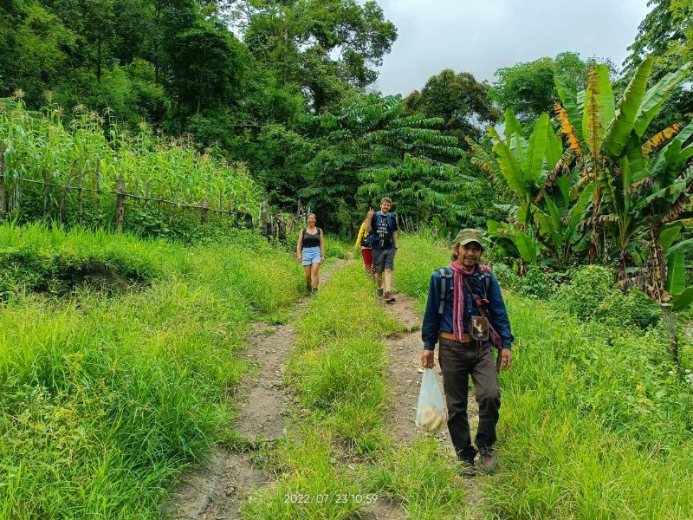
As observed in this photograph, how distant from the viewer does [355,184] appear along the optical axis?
76.1ft

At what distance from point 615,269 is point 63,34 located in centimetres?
2372

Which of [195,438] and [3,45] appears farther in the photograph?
[3,45]

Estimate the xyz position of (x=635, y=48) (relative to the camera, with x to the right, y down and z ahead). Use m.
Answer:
(12.70, -9.29, 18.74)

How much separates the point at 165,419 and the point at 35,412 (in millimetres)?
819

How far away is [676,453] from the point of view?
116 inches

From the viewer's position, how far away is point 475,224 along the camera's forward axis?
72.3 ft

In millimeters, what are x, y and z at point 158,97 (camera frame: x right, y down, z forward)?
(-10270, -8840, 22151)

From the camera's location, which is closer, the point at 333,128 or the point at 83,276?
the point at 83,276

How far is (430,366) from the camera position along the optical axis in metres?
3.46

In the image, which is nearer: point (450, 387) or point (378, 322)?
point (450, 387)

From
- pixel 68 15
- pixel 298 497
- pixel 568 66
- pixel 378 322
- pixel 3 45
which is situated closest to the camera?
pixel 298 497

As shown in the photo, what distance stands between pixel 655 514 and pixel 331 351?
3.18m

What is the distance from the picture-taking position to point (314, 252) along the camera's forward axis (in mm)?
8512

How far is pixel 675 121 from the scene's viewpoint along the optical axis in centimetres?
1587

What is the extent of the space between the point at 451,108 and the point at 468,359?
1249 inches

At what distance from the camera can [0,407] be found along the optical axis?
2.50 metres

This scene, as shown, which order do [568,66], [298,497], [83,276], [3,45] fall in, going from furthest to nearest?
[568,66]
[3,45]
[83,276]
[298,497]

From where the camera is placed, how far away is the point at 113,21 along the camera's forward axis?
72.2 ft

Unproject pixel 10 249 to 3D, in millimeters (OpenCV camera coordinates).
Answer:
(-3591, -116, 4290)

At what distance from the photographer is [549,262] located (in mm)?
8819

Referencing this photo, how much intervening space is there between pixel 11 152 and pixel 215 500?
5865mm

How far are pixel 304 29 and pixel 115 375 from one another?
31.2 meters
